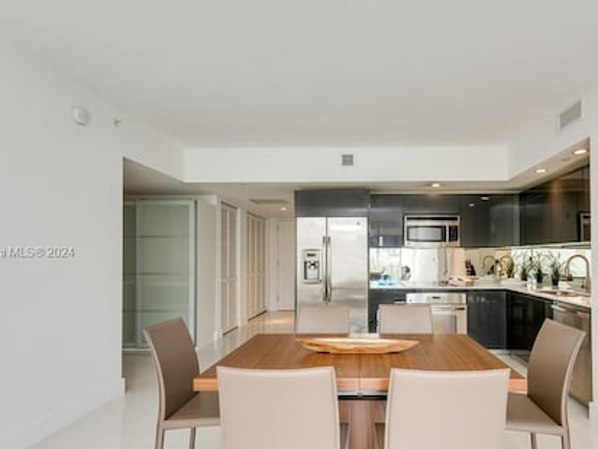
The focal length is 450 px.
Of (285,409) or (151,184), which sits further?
(151,184)

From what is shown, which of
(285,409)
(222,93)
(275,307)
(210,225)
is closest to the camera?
(285,409)

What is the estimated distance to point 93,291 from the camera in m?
3.82

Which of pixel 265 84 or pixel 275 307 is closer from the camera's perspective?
pixel 265 84

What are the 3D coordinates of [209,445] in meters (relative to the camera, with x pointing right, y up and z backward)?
(-0.59, -1.48, -3.05)

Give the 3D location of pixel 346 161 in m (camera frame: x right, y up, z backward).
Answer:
(0.57, 0.72, -5.25)

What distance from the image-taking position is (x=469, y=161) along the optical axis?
5.12 meters

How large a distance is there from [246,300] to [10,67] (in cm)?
598

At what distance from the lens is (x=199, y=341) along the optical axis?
631 cm

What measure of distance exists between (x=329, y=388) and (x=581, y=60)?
275cm

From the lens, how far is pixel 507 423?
196 centimetres

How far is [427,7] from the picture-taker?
237 centimetres

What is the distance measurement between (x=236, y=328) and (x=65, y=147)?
16.4 feet

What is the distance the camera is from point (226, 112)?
13.8ft

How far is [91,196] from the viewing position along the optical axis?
12.6 ft

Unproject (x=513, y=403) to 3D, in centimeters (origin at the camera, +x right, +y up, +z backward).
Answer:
(112, -94, -221)

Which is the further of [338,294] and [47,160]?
[338,294]

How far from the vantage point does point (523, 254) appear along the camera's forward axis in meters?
5.68

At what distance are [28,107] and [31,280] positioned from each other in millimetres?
1126

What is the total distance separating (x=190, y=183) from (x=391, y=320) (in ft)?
10.8

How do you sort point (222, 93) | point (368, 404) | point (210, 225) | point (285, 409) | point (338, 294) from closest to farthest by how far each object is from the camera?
point (285, 409)
point (368, 404)
point (222, 93)
point (338, 294)
point (210, 225)

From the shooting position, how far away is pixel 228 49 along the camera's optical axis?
297 cm

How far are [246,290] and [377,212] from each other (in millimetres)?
3583
